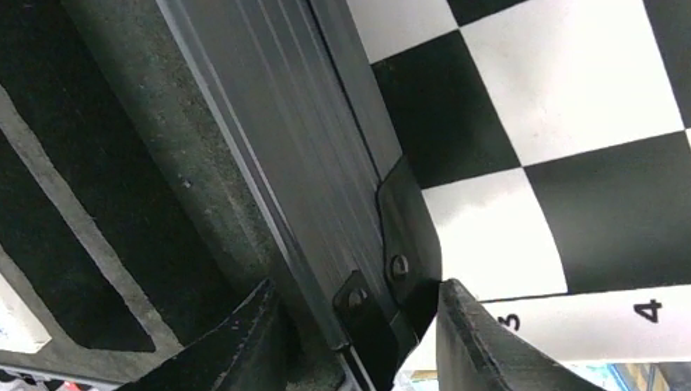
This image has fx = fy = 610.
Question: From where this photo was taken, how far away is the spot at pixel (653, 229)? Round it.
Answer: roughly 0.14 m

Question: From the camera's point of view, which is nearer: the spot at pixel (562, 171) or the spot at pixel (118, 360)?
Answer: the spot at pixel (562, 171)

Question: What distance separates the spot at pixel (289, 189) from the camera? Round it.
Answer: roughly 0.12 m

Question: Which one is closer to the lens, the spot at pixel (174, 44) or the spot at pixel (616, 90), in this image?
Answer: the spot at pixel (174, 44)

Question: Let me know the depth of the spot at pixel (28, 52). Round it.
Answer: roughly 0.13 m

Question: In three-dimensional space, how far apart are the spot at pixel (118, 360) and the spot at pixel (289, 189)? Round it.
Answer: roughly 0.09 m

